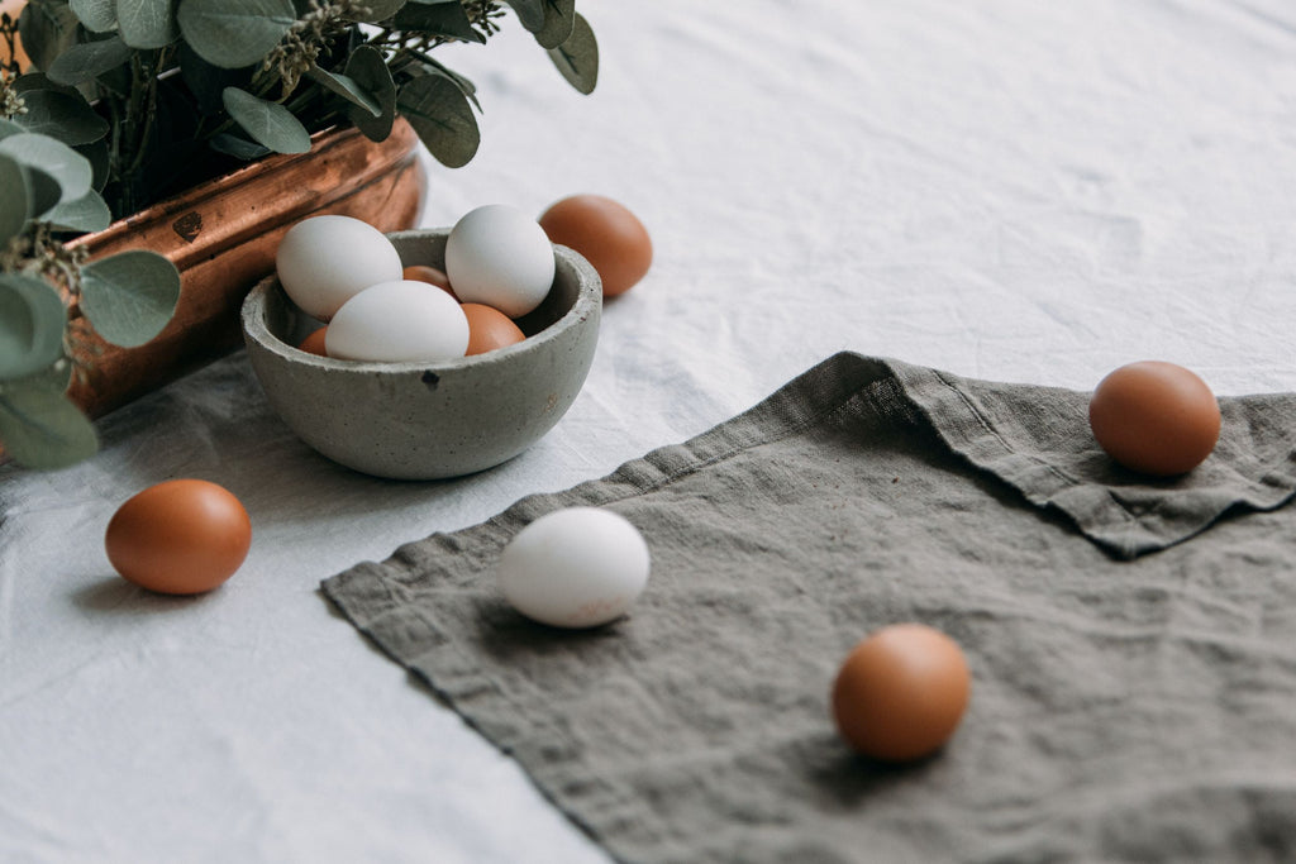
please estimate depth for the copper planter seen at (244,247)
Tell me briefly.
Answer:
The distance from the camera to the copper planter seen at (244,247) is 86.6 cm.
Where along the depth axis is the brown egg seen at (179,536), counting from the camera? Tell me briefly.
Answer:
The distance from the camera to the brown egg seen at (179,536) is 73.9 cm.
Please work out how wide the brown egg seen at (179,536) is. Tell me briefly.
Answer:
The span of the brown egg seen at (179,536) from edge to edge is 4.3 cm.
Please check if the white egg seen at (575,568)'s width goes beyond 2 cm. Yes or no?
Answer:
Yes.
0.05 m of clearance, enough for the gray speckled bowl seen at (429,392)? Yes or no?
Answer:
No.
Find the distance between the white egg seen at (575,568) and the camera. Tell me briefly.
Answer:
Along the camera's viewing axis, the white egg seen at (575,568) is 70.7 cm out.
